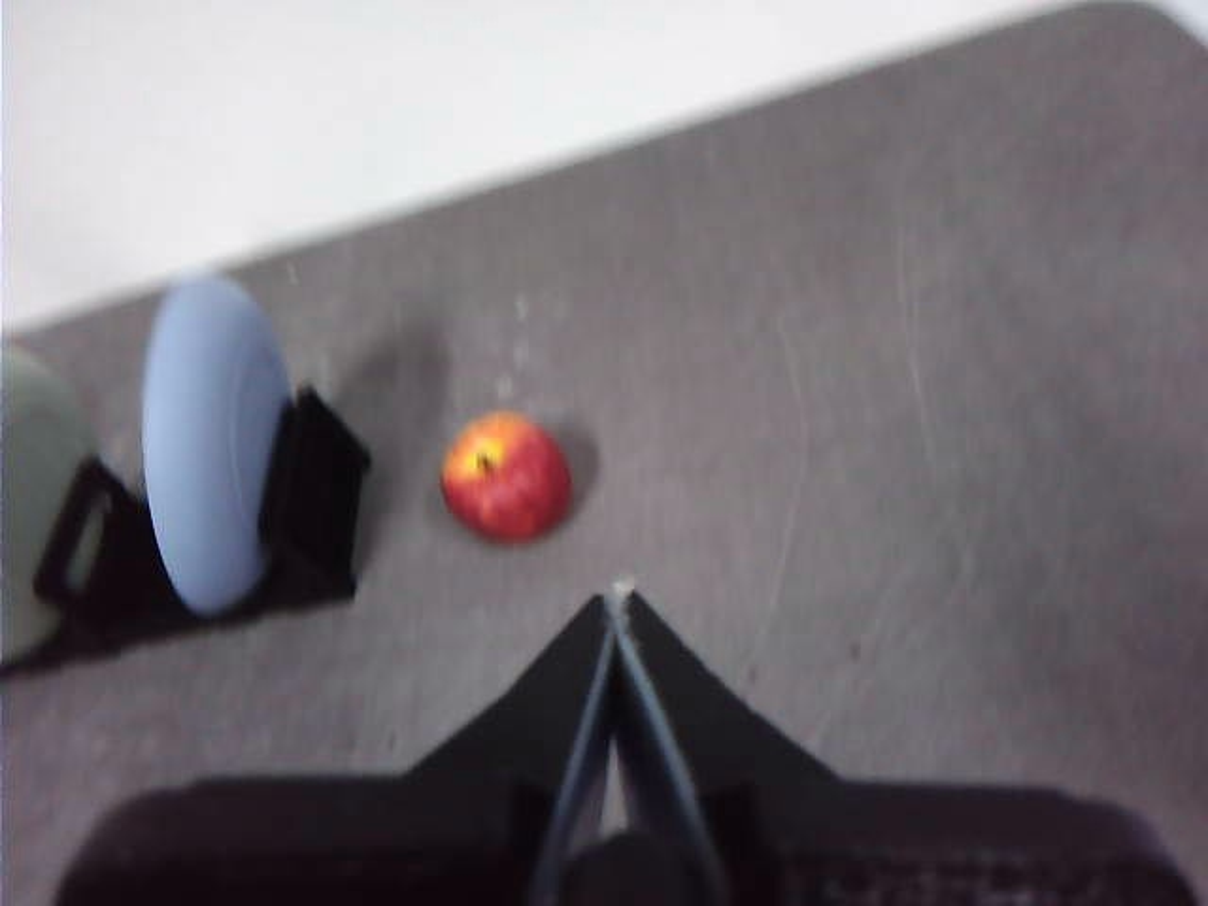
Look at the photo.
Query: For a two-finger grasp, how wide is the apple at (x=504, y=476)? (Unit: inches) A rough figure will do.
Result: 3 inches
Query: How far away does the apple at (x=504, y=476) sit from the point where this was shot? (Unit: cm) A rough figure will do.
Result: 48 centimeters
